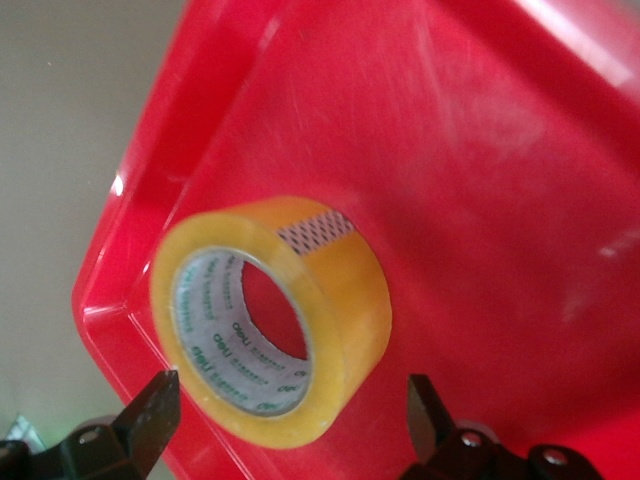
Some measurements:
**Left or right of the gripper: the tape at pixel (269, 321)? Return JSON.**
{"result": "left"}

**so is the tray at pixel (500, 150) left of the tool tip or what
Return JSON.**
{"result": false}

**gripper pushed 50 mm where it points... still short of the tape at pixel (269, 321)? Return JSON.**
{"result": true}

